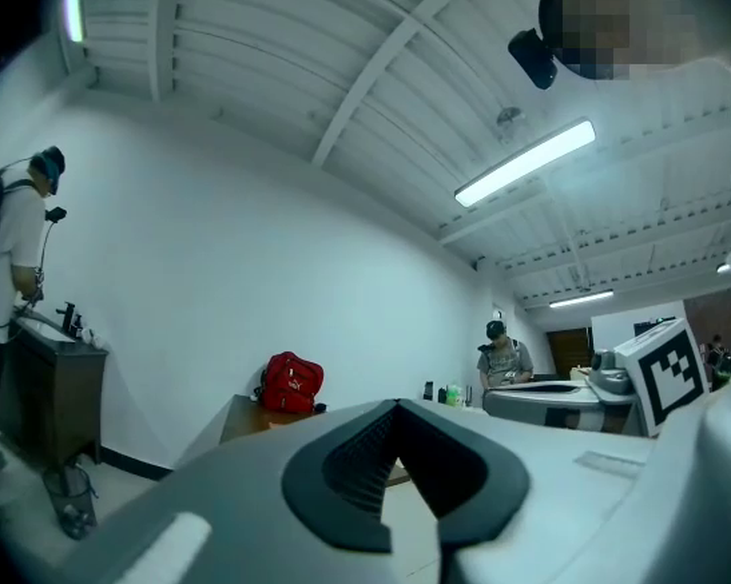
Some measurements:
The scene depth at the spot at pixel (531,269) is 252 centimetres.
The scene depth at the spot at pixel (475,390) is 214 centimetres.
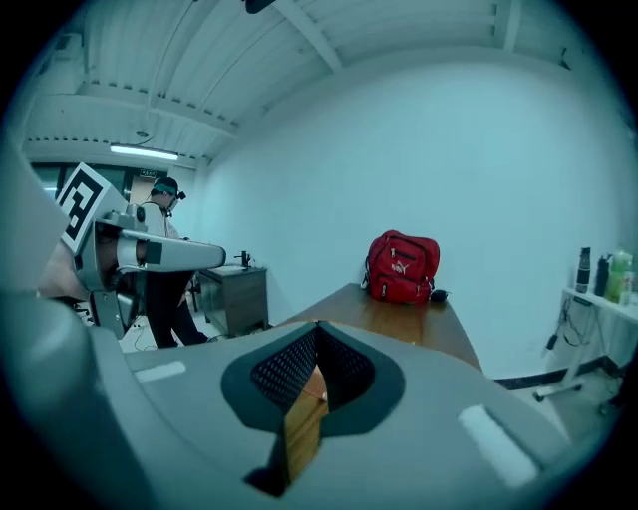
The scene depth at the spot at pixel (407,250) is 64 centimetres.
The scene depth at the spot at pixel (414,281) is 60 centimetres.
